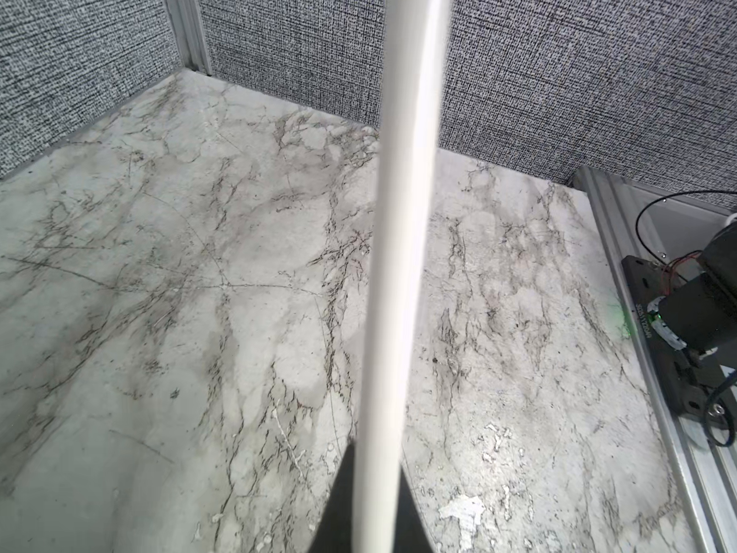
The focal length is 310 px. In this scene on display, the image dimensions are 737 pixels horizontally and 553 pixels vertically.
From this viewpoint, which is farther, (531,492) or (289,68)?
(289,68)

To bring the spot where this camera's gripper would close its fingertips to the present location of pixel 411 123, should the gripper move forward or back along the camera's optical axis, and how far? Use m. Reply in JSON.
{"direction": "back", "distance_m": 0.051}

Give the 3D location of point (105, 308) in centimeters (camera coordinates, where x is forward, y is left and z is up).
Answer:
(26.0, 22.5, -2.6)

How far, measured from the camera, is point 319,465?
0.223 meters

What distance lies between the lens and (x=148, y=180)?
0.353 meters

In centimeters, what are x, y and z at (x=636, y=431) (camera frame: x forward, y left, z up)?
(28.4, -24.5, -13.3)

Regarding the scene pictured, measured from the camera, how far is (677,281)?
1.323 ft

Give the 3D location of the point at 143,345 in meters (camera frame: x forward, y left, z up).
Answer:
(0.248, 0.184, -0.053)

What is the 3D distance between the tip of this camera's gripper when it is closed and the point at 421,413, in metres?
0.178

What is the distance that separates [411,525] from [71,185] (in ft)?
1.463

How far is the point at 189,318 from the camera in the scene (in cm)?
26.8

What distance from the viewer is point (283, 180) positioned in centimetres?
39.5

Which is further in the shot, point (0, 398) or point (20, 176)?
point (20, 176)

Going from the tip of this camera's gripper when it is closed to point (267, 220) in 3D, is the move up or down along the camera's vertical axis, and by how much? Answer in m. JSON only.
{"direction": "up", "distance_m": 0.111}

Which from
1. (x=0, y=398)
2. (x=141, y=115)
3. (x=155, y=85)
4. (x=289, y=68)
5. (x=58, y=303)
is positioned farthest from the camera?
(x=289, y=68)

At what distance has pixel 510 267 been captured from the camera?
14.89 inches

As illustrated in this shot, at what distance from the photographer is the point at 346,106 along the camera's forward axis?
0.573 metres

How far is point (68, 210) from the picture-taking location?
310mm

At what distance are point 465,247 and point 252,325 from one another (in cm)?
26.0

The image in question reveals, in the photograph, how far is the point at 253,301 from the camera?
290mm

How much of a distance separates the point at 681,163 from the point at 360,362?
0.628 m

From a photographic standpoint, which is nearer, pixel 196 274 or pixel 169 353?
pixel 169 353

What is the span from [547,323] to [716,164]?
0.460 m

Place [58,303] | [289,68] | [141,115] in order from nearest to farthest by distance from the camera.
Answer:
[58,303] < [141,115] < [289,68]

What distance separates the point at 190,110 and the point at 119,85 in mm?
105

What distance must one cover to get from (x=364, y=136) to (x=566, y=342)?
1.247ft

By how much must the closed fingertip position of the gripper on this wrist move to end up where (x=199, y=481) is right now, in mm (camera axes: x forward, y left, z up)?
(110, 113, -78)
